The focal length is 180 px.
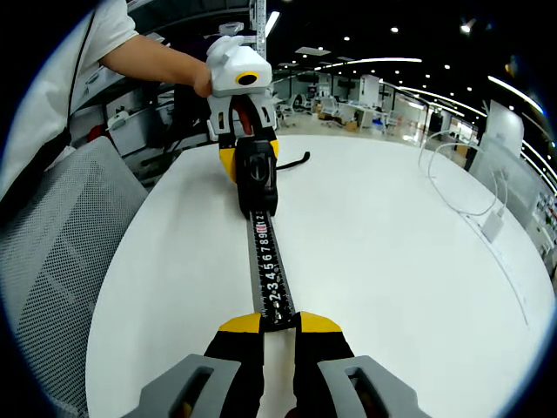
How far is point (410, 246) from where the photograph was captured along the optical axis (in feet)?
0.590

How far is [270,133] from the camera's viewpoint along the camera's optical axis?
245mm

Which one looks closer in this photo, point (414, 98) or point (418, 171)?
point (418, 171)

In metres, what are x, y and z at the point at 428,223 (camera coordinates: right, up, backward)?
(0.219, -0.003, -0.211)

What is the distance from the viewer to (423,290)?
13.4cm

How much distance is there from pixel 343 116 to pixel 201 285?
4505 millimetres

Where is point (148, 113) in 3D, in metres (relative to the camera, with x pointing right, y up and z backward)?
(-0.857, 0.696, -0.805)

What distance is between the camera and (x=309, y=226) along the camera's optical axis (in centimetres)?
20.6

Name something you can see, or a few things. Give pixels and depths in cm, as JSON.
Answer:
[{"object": "case", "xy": [257, 178], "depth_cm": 19.8}, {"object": "blade", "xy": [269, 275], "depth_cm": 14.3}]

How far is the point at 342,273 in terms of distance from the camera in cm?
15.7

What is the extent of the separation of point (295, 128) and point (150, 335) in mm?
3836

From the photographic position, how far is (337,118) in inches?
150.04

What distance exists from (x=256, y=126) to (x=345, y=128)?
4.111 metres

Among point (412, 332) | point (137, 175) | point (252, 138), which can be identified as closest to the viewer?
point (412, 332)

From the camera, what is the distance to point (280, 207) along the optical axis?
233 mm

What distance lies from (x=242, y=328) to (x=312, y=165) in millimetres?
315

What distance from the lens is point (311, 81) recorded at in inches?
169.10

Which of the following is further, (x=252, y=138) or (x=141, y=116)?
(x=141, y=116)
